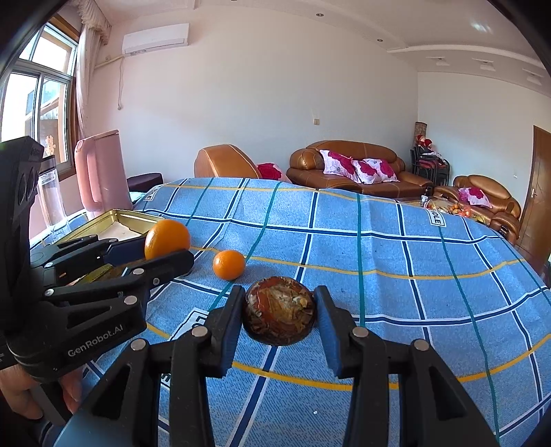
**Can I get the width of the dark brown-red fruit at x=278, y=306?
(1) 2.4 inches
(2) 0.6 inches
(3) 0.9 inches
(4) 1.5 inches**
4

